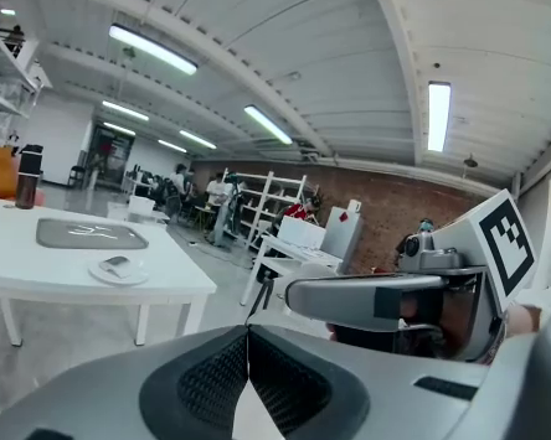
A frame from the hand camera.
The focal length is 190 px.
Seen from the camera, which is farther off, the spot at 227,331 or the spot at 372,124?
I think the spot at 372,124.
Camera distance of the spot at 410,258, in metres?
I'd estimate 0.15 m.
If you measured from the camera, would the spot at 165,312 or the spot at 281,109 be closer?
The spot at 165,312 is nearer.
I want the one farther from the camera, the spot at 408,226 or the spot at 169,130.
That's the spot at 169,130.
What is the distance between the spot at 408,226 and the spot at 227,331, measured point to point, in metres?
About 4.11 m.
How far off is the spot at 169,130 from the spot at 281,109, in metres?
About 3.95 m, straight-line.
